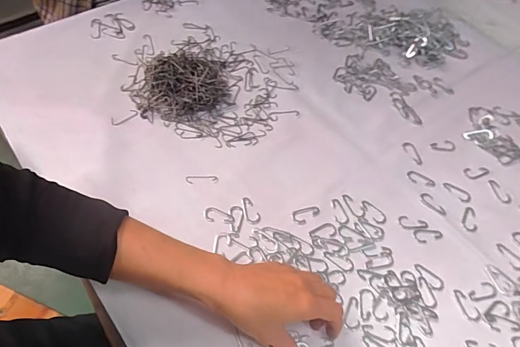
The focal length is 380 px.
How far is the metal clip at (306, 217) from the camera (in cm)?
46.2
